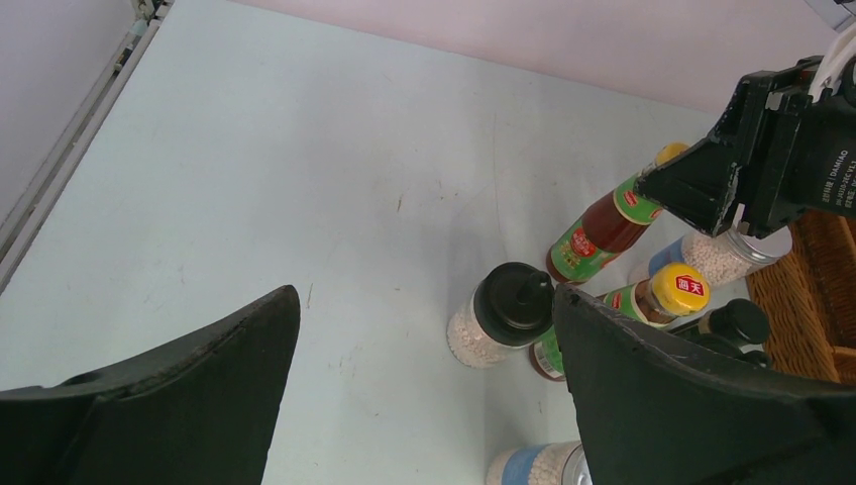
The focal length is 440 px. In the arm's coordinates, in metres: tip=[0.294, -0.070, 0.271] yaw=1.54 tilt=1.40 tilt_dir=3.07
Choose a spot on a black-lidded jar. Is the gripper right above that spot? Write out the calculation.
Black-lidded jar: pixel (504, 317)
Where the gripper would land: (364, 413)
Offset right in the picture ≈ 0.089 m
Offset up in the picture ≈ 0.053 m
Picture right, in the arm's axes = (cos(yaw), sin(yaw)) = (cos(1.54), sin(1.54)) = (0.031, 1.000)
Picture up, in the arm's axes = (-sin(yaw), cos(yaw)) = (-1.000, 0.031)
Move = offset right × picture right + offset up × picture up = 0.089 × (0.031, 1.000) + 0.053 × (-1.000, 0.031) = (-0.050, 0.091) m
Goal = tip + move = (0.294, -0.070) + (-0.050, 0.091) = (0.244, 0.021) m
Length of the move = √((-0.050)² + 0.091²) = 0.104 m
Lined up (within 0.02 m)? 0.104 ≥ 0.02, so no
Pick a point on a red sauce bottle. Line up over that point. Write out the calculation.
Red sauce bottle: pixel (611, 226)
Where the gripper would land: (364, 413)
Offset right in the picture ≈ 0.197 m
Offset up in the picture ≈ 0.143 m
Picture right, in the arm's axes = (cos(yaw), sin(yaw)) = (cos(1.54), sin(1.54)) = (0.031, 1.000)
Picture up, in the arm's axes = (-sin(yaw), cos(yaw)) = (-1.000, 0.031)
Move = offset right × picture right + offset up × picture up = 0.197 × (0.031, 1.000) + 0.143 × (-1.000, 0.031) = (-0.137, 0.201) m
Goal = tip + move = (0.294, -0.070) + (-0.137, 0.201) = (0.157, 0.131) m
Length of the move = √((-0.137)² + 0.201²) = 0.243 m
Already lined up (within 0.02 m)? 0.243 ≥ 0.02, so no
